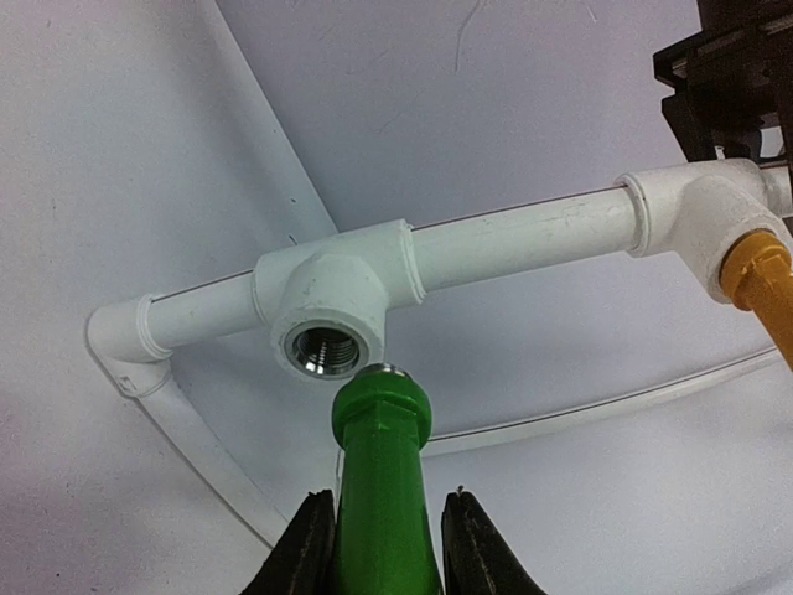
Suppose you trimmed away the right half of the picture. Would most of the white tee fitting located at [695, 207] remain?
No
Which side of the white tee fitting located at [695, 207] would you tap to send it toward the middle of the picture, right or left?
Right
